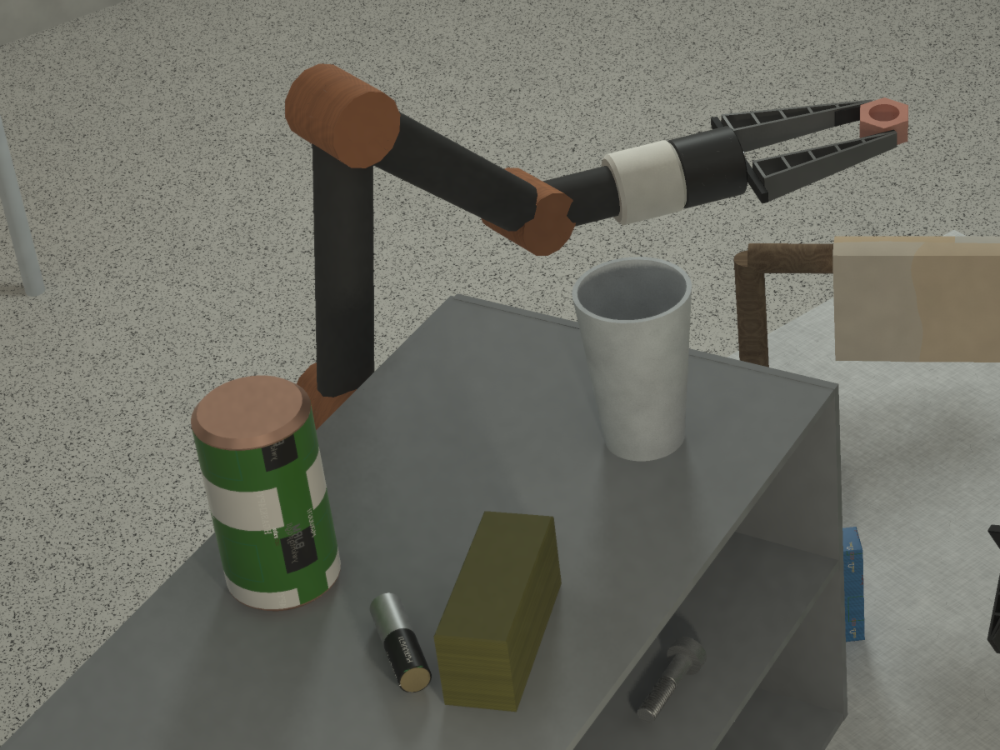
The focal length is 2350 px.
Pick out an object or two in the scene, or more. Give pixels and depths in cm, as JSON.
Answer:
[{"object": "block", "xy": [498, 611], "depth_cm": 123.0}, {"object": "can", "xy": [267, 492], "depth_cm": 127.3}]

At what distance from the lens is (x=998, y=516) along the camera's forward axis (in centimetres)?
175.9

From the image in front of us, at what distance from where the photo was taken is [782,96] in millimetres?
3557

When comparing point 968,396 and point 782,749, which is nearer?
point 782,749

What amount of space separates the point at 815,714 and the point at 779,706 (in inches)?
1.01

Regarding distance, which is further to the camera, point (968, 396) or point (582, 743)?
point (968, 396)

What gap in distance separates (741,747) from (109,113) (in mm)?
2390

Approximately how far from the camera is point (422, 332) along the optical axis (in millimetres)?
1541

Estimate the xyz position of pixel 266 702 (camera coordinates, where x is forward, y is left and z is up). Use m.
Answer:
(1.266, 0.126, -0.176)

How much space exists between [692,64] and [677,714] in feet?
7.744

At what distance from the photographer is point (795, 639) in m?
1.581

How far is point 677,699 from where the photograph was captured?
56.30 inches

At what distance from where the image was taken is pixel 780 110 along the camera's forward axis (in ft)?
6.278

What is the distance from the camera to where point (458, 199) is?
1.718m

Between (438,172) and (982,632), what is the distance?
502mm

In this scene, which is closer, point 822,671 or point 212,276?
point 822,671

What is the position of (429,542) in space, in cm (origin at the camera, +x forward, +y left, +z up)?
(136.2, 4.1, -9.7)

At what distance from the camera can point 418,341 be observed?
153.3cm
